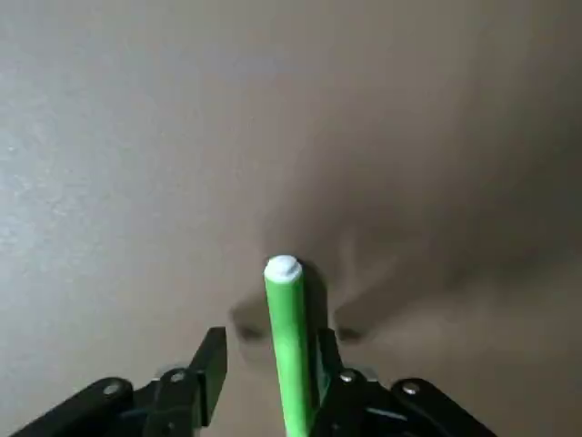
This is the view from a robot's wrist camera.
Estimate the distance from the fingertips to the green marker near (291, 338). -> approx. 1.0 centimeters
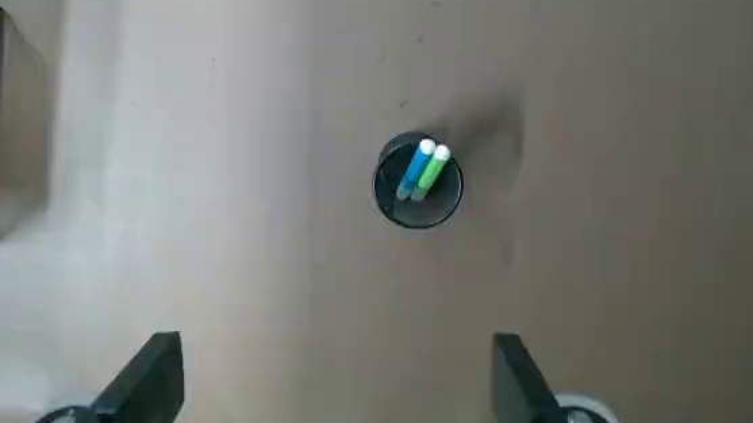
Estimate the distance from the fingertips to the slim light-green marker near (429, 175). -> approx. 37.8 centimeters
